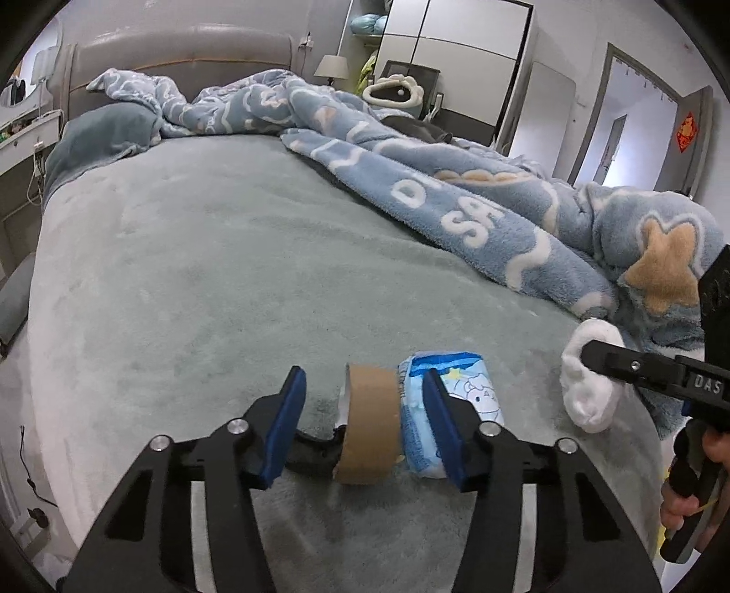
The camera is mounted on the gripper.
- rumpled blue fleece blanket position in the image: (456, 205)
- 3D dist the point at (265, 429) to the point at (483, 333) (metres): 0.182
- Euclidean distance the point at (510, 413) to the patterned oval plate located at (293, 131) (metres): not in the image
- blue printed packet in frame: Y
- grey-green bed cover (x, y): (205, 274)
